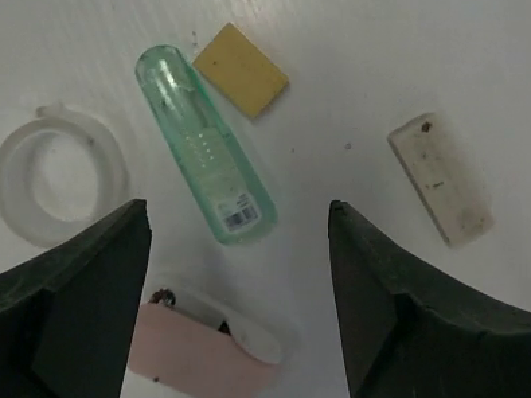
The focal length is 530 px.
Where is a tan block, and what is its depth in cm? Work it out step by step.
Position in the image: (241, 70)
Endpoints: (209, 41), (272, 102)
Apparent size = √((272 - 209)² + (102 - 41)²) = 88 px
Physical size ≈ 3.4 cm
Distance from the camera = focal length × physical size / apparent size = 530 × 3.4 / 88 = 20.5 cm
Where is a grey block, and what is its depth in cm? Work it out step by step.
Position in the image: (441, 179)
Endpoints: (409, 121), (476, 239)
Apparent size = √((476 - 409)² + (239 - 121)²) = 136 px
Physical size ≈ 5.6 cm
Distance from the camera = focal length × physical size / apparent size = 530 × 5.6 / 136 = 21.8 cm
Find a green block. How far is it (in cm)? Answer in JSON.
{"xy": [206, 163], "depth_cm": 21.3}
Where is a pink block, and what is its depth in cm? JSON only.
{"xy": [206, 358], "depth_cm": 19.9}
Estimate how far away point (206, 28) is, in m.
0.21
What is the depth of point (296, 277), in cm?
22.8
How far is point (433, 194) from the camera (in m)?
0.21
